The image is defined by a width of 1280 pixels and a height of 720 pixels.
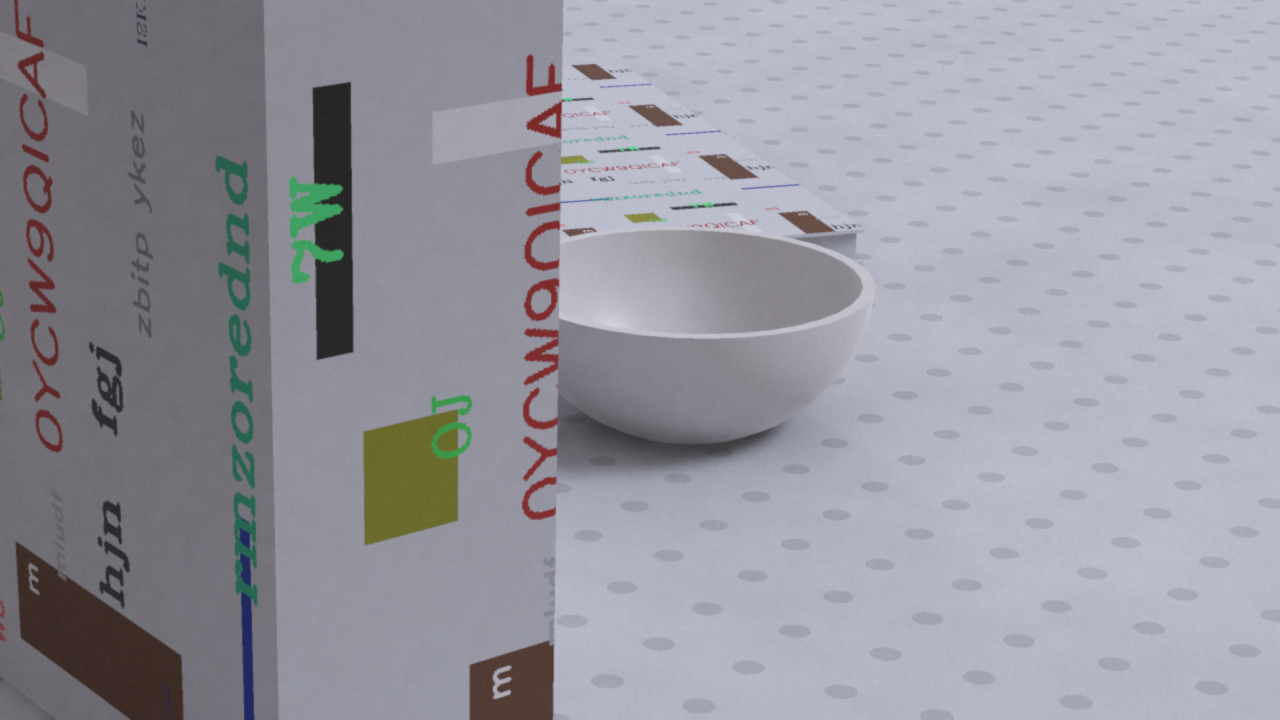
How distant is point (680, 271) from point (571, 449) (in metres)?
0.071

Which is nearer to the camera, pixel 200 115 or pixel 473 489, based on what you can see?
pixel 200 115

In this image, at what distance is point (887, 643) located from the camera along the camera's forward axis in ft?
1.812

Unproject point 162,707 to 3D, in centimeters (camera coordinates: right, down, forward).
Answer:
(-8.0, 5.8, 47.6)

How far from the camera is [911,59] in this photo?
103.0cm

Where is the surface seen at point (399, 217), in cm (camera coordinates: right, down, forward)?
(-3.7, -2.2, 43.2)

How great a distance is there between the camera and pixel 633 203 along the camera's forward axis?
31.68 inches

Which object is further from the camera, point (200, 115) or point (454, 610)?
point (454, 610)

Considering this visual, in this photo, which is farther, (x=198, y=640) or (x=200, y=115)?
(x=198, y=640)

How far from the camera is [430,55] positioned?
0.428 metres

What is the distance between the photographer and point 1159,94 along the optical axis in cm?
98.8

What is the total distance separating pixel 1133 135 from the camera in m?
0.933

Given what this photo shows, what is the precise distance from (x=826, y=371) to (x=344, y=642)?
21.6 cm

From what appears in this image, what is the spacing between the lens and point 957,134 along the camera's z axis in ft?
3.047

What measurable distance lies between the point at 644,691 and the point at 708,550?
69 mm

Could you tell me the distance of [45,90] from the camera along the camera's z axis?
1.533ft

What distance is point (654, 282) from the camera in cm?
69.8

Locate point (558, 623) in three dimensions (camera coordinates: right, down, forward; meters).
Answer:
(-0.016, 0.052, 0.558)

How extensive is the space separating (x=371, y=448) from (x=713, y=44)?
62.3 cm

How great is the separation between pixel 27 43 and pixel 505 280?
9.2 cm

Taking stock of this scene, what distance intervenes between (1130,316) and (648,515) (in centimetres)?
19.4
